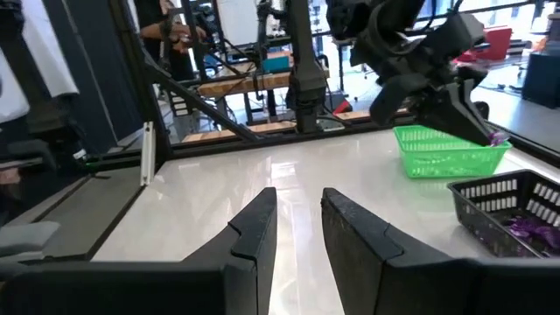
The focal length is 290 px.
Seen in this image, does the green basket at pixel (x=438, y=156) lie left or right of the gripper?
right
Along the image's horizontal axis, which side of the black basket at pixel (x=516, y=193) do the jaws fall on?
left
